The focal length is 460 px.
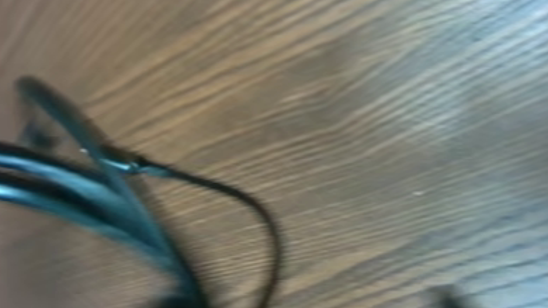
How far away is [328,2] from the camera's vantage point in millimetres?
230

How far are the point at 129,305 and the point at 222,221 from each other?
0.469 ft

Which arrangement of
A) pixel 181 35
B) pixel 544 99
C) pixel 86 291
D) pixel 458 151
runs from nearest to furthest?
pixel 544 99, pixel 458 151, pixel 181 35, pixel 86 291

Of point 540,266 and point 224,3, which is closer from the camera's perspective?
point 540,266

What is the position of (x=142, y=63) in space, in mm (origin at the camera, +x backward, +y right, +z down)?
(-317, -87, -61)

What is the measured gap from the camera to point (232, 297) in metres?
0.322

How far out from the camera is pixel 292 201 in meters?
0.273

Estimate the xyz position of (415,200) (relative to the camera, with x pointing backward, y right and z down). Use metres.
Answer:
(-0.229, 0.073, 0.024)

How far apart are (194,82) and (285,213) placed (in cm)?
10.1

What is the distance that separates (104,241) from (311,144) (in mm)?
220

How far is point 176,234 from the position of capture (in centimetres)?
33.9

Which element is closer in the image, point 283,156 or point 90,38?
point 283,156

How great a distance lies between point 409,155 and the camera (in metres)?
0.225

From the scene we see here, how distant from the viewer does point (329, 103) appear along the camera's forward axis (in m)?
0.244

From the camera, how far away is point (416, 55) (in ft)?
0.693

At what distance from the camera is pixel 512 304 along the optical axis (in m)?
0.213

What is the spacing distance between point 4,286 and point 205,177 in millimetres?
331

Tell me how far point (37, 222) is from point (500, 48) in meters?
0.418

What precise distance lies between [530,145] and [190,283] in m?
0.250

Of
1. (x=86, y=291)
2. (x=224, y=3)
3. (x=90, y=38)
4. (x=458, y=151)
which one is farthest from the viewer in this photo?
(x=86, y=291)

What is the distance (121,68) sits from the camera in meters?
0.329

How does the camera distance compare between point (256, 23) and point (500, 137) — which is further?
point (256, 23)

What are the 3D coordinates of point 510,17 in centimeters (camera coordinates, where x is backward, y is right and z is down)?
(-18.4, 10.2, -5.9)
